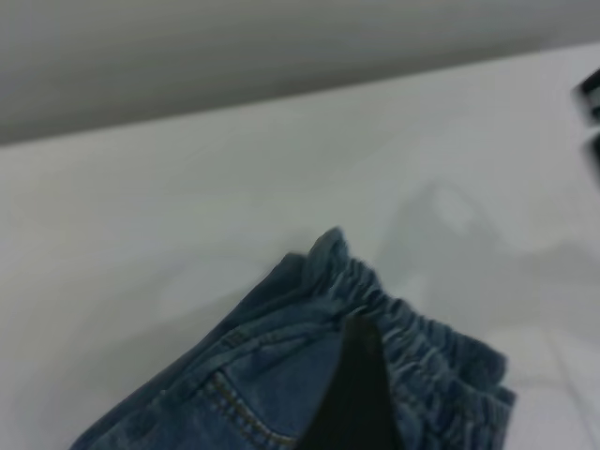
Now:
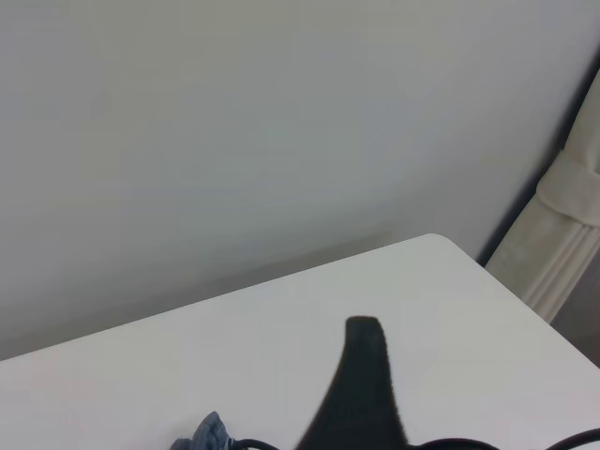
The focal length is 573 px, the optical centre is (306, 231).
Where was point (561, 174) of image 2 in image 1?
out of view
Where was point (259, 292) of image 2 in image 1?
[383, 90]
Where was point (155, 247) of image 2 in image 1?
[262, 16]
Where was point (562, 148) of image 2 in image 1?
out of view
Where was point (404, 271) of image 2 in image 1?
[564, 84]
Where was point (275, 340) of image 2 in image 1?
[400, 150]
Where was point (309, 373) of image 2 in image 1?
[441, 194]
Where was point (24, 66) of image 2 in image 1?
out of view
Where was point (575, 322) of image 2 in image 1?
out of view
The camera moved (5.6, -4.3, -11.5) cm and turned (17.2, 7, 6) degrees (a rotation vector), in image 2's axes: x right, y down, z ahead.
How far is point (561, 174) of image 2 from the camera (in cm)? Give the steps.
Same point in image 1: out of view, so can't triangulate
Estimated depth: about 111.1 cm
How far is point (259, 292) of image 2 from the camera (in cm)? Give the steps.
Same point in image 1: (383, 90)
Lens distortion: small
Without the rotation = (383, 90) rotated by (-17.2, -7, -6) degrees = (305, 262)
Disparity in x = 305 - 259 = 46 px
Pixels from centre = 305 - 306 = -1 px
Depth = (focal length * move right - pixels from centre * move ahead) / disparity = (573 * 5.6 - (-1) * (-11.5)) / 46 = (3208.8 - 11.5) / 46 = 3197.3 / 46 = 69.5 cm
